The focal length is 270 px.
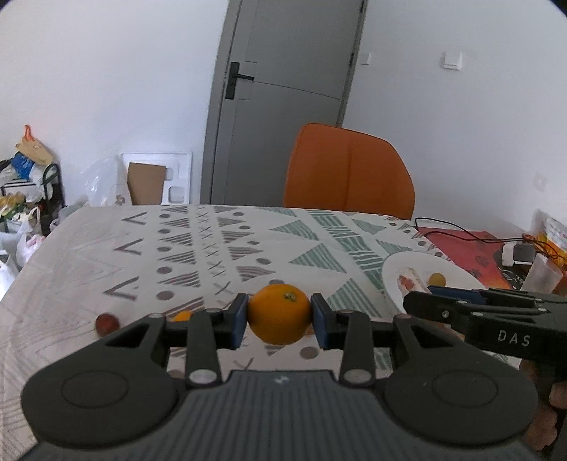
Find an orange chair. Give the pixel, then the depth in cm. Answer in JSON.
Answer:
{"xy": [349, 169], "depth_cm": 79.7}

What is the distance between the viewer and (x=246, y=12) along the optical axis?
43.61 inches

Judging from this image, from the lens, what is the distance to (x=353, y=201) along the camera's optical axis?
819 mm

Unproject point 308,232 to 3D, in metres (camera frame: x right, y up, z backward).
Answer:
(0.045, 0.008, -0.429)

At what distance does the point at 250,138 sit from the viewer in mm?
1533

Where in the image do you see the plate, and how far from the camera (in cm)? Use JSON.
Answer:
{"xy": [400, 272], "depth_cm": 33.1}

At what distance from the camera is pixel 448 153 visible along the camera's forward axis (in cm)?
89.3

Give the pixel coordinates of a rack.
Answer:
[28, 191]

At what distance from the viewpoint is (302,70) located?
4.577 ft

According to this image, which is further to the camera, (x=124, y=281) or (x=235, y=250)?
(x=235, y=250)

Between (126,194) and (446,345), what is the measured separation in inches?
62.89

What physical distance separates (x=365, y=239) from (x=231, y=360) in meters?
0.322

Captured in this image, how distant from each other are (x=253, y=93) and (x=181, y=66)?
1.515 feet

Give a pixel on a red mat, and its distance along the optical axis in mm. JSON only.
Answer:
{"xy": [467, 248], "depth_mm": 538}

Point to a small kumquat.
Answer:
(181, 316)

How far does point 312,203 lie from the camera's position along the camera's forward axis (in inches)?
28.08

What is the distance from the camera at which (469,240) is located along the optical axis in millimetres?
583

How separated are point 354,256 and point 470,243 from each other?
1.444 feet

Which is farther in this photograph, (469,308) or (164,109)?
(164,109)

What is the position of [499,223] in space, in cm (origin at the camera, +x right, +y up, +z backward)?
(76.1, 4.7, -68.6)

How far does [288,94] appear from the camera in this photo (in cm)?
145.5

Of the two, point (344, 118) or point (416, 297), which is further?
point (344, 118)

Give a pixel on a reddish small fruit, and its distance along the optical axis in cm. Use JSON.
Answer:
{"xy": [106, 323], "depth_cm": 18.1}
